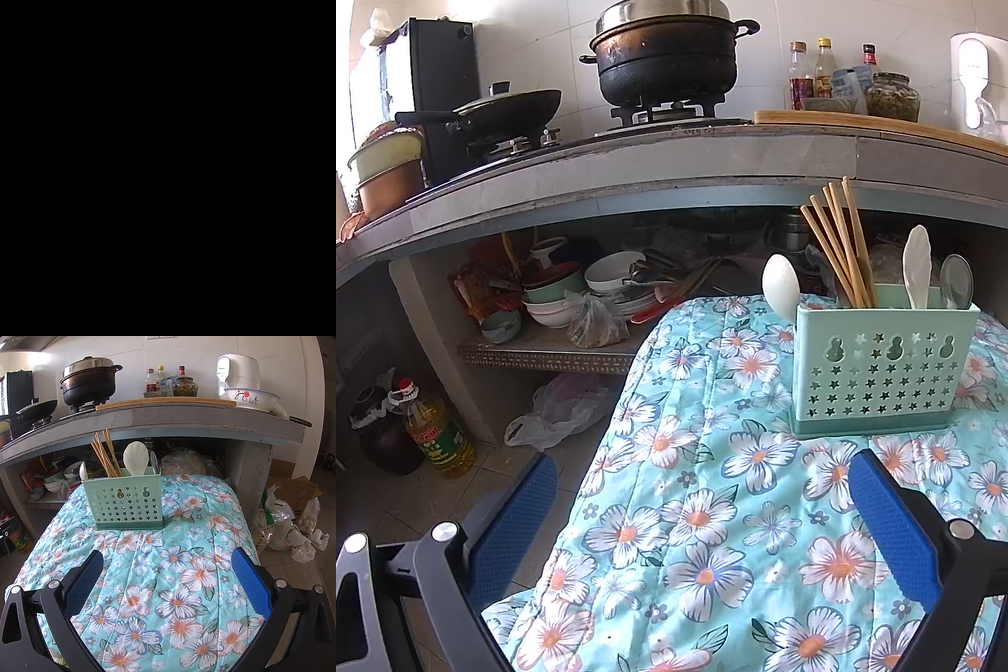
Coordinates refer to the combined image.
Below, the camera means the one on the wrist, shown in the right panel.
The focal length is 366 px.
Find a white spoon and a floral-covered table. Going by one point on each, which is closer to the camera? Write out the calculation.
White spoon: pixel (779, 287), depth ~ 32.1 cm
Floral-covered table: pixel (732, 549), depth ~ 27.1 cm
Depths: 27.1 < 32.1
Closer to the camera: floral-covered table
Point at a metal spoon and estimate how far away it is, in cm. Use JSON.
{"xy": [955, 280], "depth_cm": 29.5}
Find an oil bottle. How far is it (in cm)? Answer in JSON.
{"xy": [431, 430], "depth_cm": 81.7}
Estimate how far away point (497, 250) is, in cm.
95.4
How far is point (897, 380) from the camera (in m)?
0.319
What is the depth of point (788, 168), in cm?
40.4
